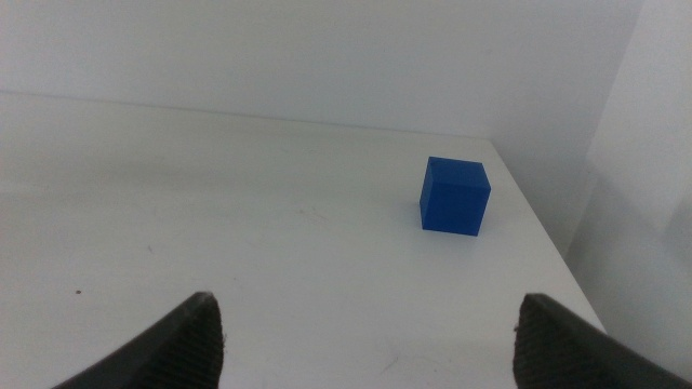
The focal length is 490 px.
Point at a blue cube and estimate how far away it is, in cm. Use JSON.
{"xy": [452, 195], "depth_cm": 43.2}
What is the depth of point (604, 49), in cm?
61.5
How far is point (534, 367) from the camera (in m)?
0.108
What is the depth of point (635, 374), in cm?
8.0
